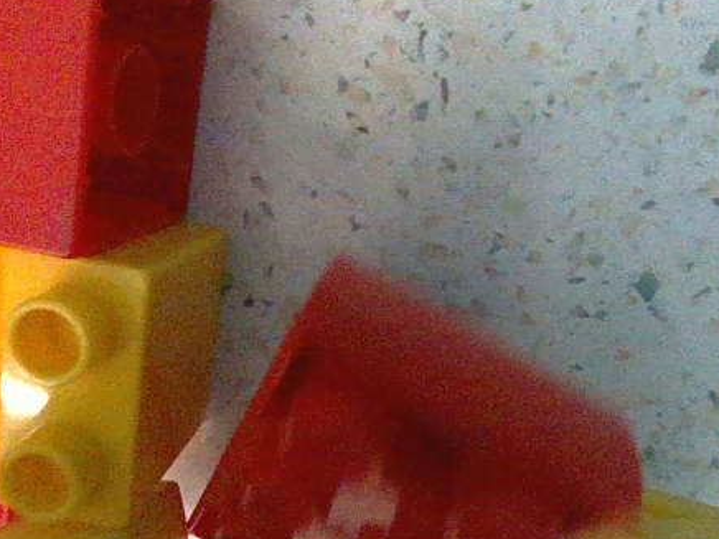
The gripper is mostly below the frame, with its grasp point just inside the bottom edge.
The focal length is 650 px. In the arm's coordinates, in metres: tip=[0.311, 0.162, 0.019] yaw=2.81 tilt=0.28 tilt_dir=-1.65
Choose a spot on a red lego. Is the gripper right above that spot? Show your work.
Red lego: at (22, 48)
Where the gripper would land: (376, 513)
Offset right in the image ~ -0.031 m
Offset up in the image ~ 0.061 m
Image right, in the arm's axes = (cos(yaw), sin(yaw)) = (cos(2.81), sin(2.81)) = (-0.946, 0.326)
Image up, in the arm's axes = (-sin(yaw), cos(yaw)) = (-0.326, -0.946)
Move = offset right * image right + offset up * image up = -0.031 * (-0.946, 0.326) + 0.061 * (-0.326, -0.946) = (0.009, -0.068) m
Target = tip + move = (0.311, 0.162) + (0.009, -0.068) = (0.320, 0.094) m
Distance to move = sqrt(0.009**2 + (-0.068)**2) = 0.069 m
Lined up (within 0.02 m)? 0.069 >= 0.02, so no
